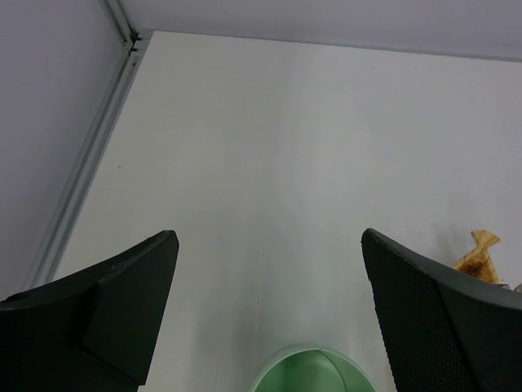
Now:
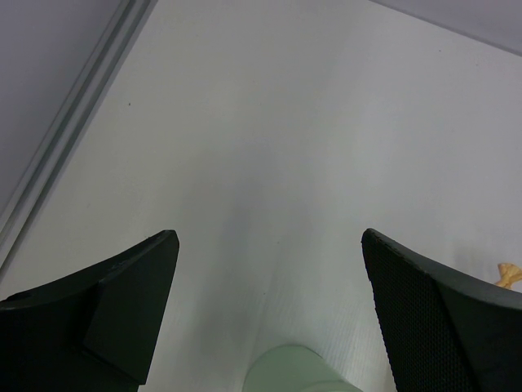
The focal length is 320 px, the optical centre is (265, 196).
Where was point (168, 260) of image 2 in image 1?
on the gripper
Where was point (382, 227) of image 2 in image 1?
[354, 220]
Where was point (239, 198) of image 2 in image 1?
[222, 218]
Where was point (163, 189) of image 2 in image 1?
[157, 223]
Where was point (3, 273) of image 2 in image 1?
hidden
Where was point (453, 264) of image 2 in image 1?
[428, 240]
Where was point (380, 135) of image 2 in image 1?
[337, 142]
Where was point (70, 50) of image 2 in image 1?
[71, 128]
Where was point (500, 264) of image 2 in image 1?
[472, 231]
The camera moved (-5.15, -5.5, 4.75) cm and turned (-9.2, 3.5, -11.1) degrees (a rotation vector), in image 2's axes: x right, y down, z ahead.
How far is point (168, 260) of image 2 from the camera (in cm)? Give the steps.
Match in image 1: it moves with the camera, so can't triangulate
Estimated depth: about 13.9 cm
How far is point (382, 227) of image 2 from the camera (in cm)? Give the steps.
Match in image 1: (354, 220)
Lens distortion: small
With the camera's turn undone = (354, 220) rotated by (9.2, -3.5, 11.1) degrees = (332, 183)
Shift in x = 332 - 382 = -50 px
Pixels from centre = 332 - 265 = 67 px
Depth = (focal length * move right - pixels from centre * move ahead) / shift = (320 * (-5.15) - 67 * 4.75) / (-50) = (-1648 - 318.25) / (-50) = -1966.25 / (-50) = 39.3 cm
